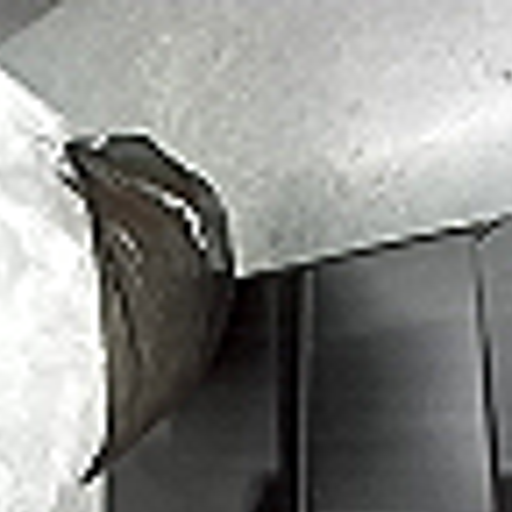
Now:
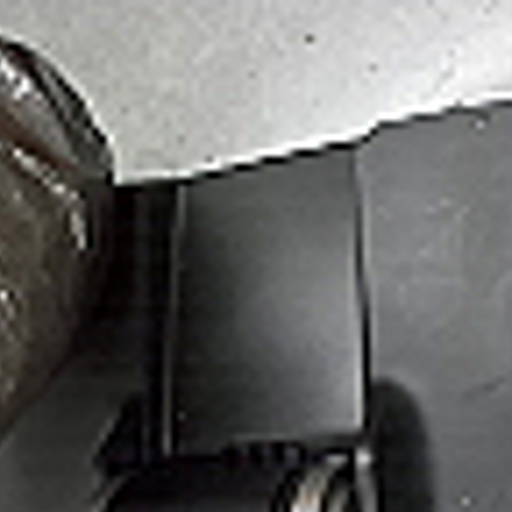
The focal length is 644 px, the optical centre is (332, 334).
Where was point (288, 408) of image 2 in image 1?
[416, 490]
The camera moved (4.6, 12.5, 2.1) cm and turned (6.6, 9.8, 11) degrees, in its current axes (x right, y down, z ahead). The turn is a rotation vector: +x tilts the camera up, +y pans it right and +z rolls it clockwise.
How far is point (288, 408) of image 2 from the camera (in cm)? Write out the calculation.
In image 1: (416, 490)
Lens distortion: small
Without the rotation = (416, 490) rotated by (-6.6, -9.8, -11) degrees = (343, 560)
Shift in y = 560 − 408 = 152 px
Pixels from centre = 560 − 334 = 226 px
Depth = (focal length × move down − pixels from centre × move ahead) / shift = (644 × 12.5 − 226 × 2.1) / 152 = (8050 − 474.6) / 152 = 7575.4 / 152 = 49.8 cm
